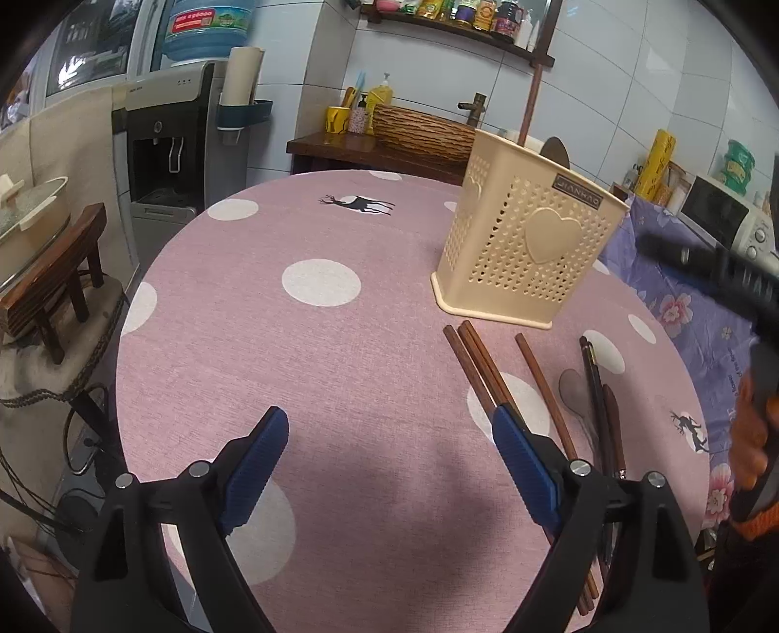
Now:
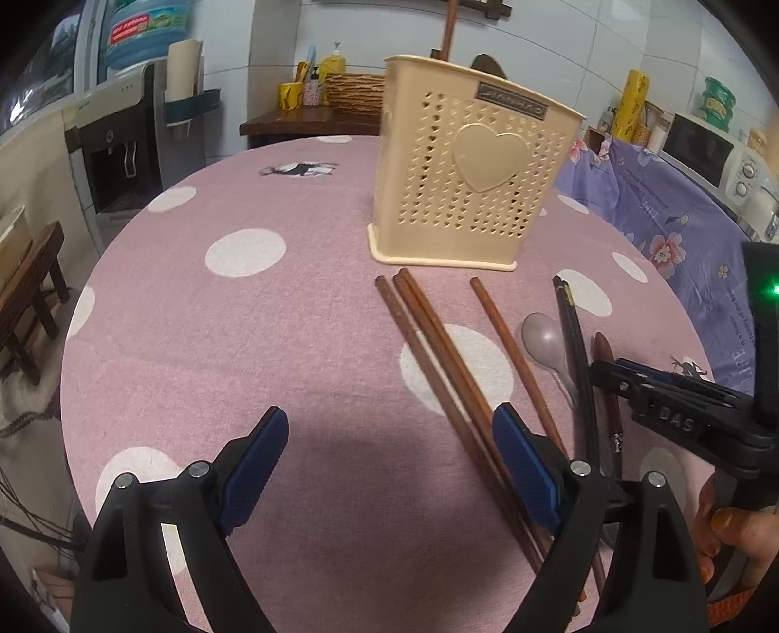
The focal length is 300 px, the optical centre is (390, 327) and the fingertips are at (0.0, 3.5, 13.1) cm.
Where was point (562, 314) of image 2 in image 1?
[587, 370]
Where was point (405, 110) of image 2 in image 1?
[496, 190]
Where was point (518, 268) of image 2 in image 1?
[553, 327]
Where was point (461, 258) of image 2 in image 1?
[510, 315]
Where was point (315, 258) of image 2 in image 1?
[389, 300]
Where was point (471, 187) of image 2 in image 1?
[532, 259]
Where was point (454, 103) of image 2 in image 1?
[534, 189]
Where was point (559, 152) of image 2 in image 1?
[604, 235]
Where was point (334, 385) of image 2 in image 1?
[418, 416]
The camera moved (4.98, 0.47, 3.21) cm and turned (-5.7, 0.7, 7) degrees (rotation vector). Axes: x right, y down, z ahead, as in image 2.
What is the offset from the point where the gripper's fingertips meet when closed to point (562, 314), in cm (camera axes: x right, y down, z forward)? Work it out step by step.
In image 1: (587, 370)
Lens distortion: too large to triangulate
Depth by eye ≈ 22.1 cm
Right of the camera ≈ 14.5 cm
Down from the camera ≈ -1.1 cm
Offset = (right, down, depth) - fingertips = (14.5, -1.1, 22.1) - (0.0, 3.5, 13.1) = (14.5, -4.6, 9.0) cm
Between the fingers? no
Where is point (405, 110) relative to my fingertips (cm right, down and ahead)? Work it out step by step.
In image 1: (496, 190)
Lens distortion: too large to triangulate
Depth by eye ≈ 14.1 cm
Right of the camera ≈ 0.9 cm
Down from the camera ≈ -12.6 cm
Offset = (right, down, depth) - fingertips = (0.9, -12.6, 14.1) - (0.0, 3.5, 13.1) = (0.9, -16.1, 1.0) cm
Between the fingers? no
